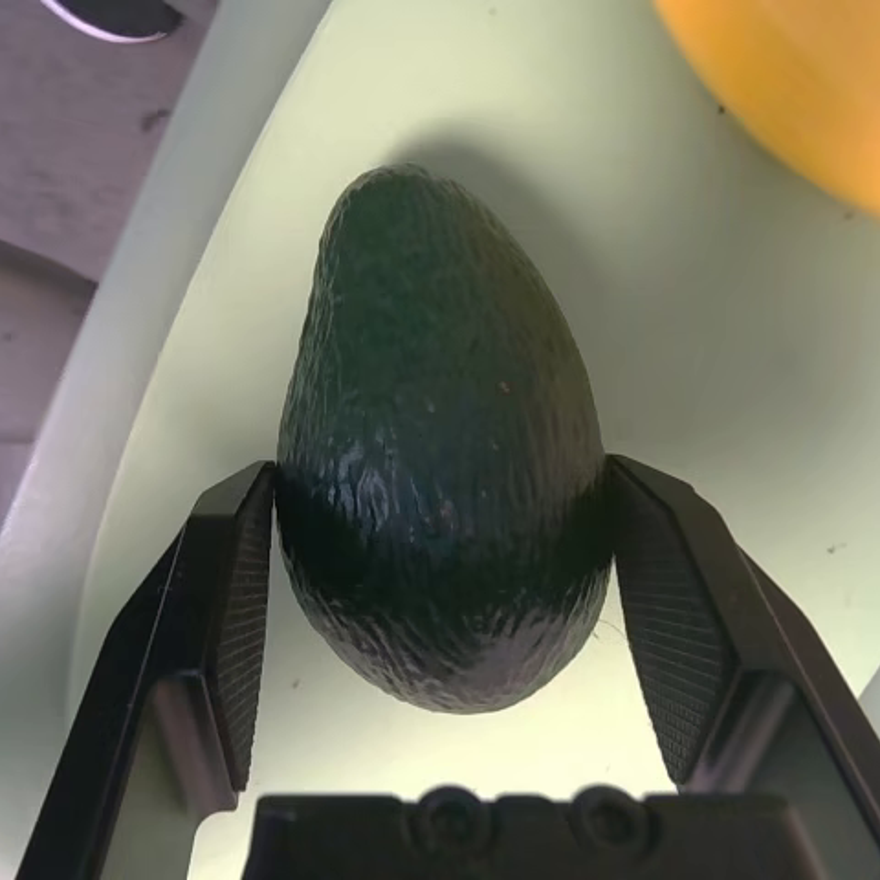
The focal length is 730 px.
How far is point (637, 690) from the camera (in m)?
0.174
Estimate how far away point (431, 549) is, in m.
0.104
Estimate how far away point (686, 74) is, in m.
0.146
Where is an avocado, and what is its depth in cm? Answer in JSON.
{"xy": [448, 549], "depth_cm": 10.4}
